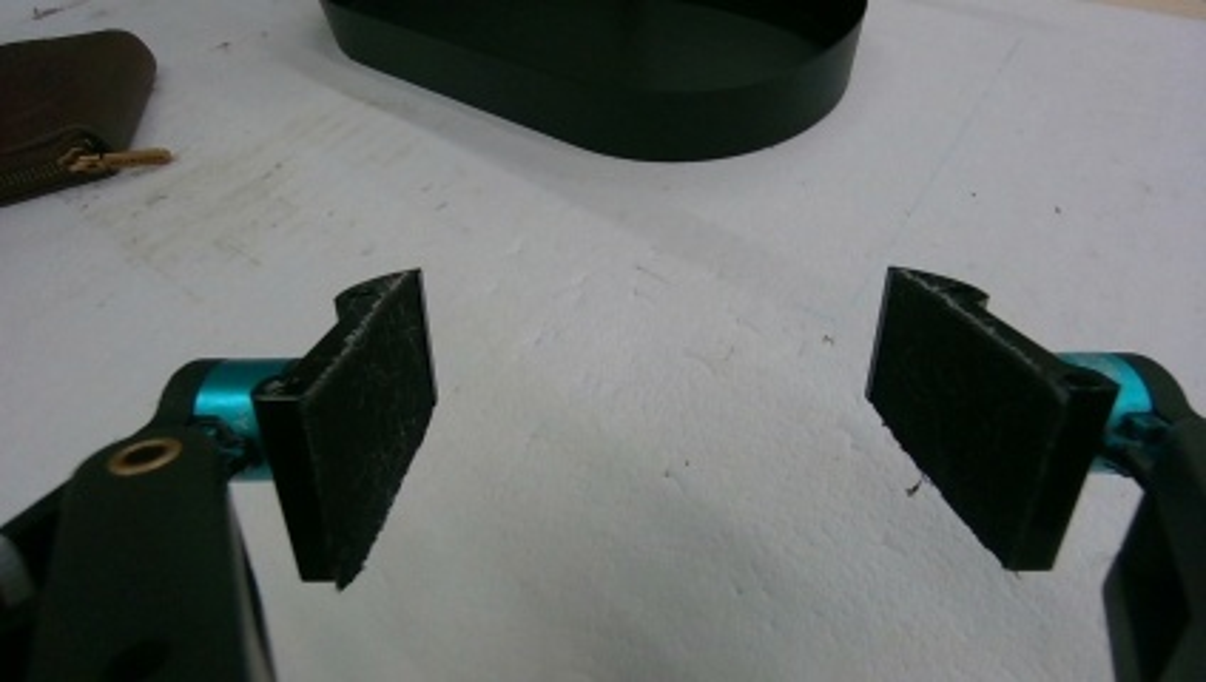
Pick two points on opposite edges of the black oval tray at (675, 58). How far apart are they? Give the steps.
Physical size: about 19.6 cm
Edges: (411, 80), (846, 80)
Size in the image = 846 - 411 = 435 px
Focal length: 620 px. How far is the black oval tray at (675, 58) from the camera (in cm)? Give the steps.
Distance from the camera = focal length * physical size / size in the image = 620 * 19.6 / 435 = 27.9 cm
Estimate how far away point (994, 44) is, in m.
0.277
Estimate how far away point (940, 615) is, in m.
0.130
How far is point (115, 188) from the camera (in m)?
0.264
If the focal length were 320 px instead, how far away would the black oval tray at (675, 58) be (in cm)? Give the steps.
Distance from the camera = focal length * physical size / size in the image = 320 * 19.6 / 435 = 14.4 cm
